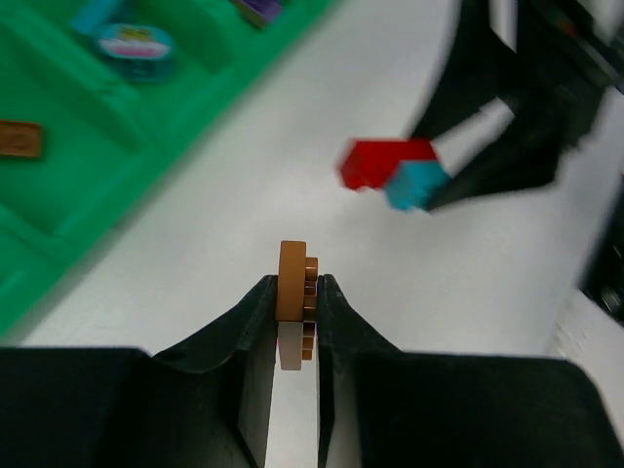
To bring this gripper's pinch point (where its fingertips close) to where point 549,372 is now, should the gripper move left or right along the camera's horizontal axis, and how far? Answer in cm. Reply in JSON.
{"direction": "right", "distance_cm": 2.7}

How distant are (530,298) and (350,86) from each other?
1.071 ft

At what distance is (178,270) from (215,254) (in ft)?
0.117

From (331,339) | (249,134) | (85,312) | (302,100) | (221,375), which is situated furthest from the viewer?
(302,100)

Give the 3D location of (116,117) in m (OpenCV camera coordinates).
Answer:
(-0.147, -0.094, 0.290)

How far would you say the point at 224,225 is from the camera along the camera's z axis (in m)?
0.363

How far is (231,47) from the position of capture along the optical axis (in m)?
0.340

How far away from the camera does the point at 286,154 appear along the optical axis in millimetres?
398

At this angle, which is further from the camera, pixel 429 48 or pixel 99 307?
pixel 429 48

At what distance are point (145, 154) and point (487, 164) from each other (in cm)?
25.6

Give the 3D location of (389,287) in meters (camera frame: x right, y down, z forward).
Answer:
(0.085, 0.049, 0.397)

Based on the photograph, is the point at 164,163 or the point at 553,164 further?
the point at 164,163

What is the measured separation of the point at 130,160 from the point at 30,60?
4.37 inches

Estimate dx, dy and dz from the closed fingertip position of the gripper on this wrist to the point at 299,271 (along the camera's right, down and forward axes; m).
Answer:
(0.003, -0.006, -0.015)

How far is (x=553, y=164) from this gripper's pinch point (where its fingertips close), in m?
0.175

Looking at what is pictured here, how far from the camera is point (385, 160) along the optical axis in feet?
0.806

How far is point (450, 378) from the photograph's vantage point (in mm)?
33

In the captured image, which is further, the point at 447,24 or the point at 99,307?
the point at 447,24

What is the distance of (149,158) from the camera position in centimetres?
31.6

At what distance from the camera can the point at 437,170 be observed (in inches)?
10.05

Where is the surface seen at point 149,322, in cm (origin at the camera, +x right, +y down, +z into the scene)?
(-13.6, 7.1, 32.6)

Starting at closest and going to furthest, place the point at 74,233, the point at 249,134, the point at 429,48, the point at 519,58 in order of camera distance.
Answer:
1. the point at 519,58
2. the point at 74,233
3. the point at 249,134
4. the point at 429,48

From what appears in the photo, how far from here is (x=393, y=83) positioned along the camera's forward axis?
459 mm

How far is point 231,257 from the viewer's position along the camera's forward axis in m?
0.358

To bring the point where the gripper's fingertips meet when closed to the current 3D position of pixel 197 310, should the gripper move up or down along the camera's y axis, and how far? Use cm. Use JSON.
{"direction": "down", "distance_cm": 4.6}

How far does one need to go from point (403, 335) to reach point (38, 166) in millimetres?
373

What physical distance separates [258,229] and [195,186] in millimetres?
73
